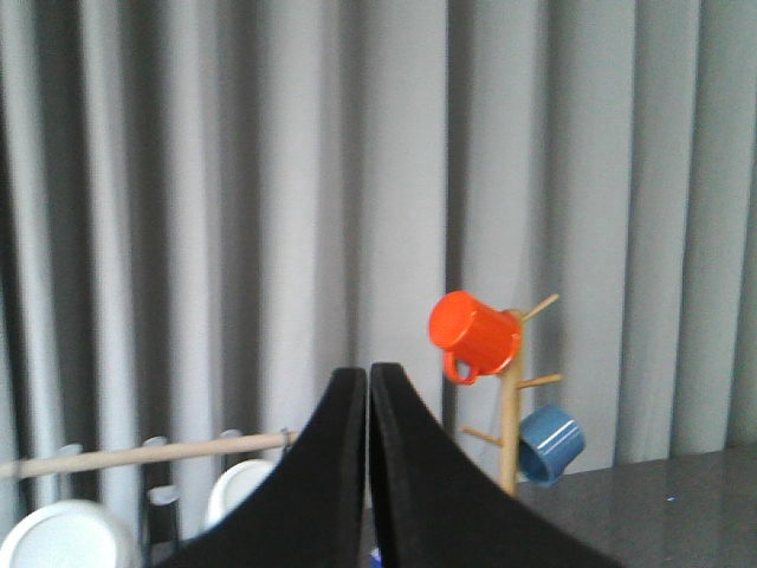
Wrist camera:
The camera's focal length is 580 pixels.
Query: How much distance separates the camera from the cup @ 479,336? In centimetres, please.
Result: Its depth is about 57.8 cm.
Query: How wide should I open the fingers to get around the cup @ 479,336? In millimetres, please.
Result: 90 mm wide.
